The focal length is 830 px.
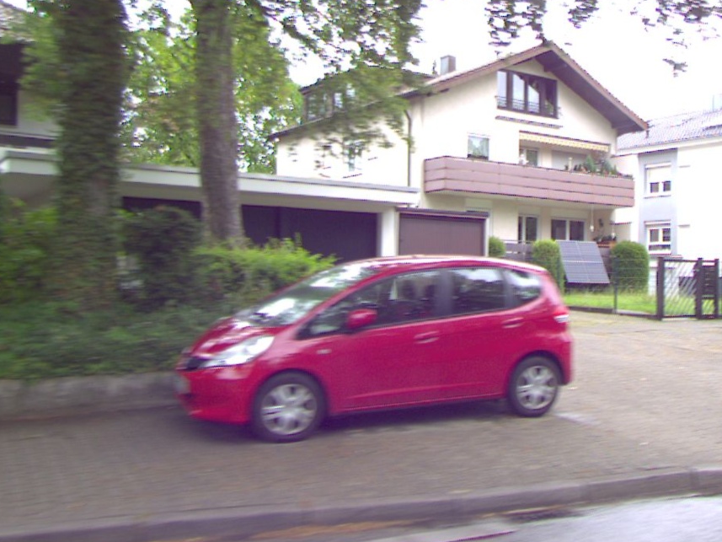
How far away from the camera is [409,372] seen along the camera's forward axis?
24.6 ft

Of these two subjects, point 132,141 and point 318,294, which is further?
point 132,141

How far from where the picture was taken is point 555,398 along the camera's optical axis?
340 inches

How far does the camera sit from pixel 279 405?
7088mm

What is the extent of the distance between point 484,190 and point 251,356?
82.9 feet

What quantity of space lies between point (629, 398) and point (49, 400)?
19.5ft

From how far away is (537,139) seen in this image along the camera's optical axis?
113ft

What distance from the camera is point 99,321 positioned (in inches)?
360

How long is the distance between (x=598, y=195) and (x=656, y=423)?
26.5 m

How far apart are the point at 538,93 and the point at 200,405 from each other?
28755 millimetres

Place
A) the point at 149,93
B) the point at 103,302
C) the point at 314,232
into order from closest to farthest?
the point at 103,302 → the point at 149,93 → the point at 314,232

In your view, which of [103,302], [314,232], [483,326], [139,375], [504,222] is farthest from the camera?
[504,222]

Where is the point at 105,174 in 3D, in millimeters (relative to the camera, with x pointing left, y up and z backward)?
(2750, 1019, -9365)

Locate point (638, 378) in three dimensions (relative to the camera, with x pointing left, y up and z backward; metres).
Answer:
(-3.48, -1.30, -10.11)

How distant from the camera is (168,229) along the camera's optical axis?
9971mm

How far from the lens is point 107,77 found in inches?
359

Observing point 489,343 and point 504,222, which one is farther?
point 504,222

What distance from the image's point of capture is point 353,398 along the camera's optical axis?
7.39 meters

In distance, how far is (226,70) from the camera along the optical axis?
15447 mm

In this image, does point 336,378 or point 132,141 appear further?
point 132,141

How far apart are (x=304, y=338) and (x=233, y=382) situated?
67cm

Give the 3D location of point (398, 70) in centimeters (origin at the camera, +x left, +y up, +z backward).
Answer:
(-55, 272, -1166)

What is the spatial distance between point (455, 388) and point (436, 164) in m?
22.3
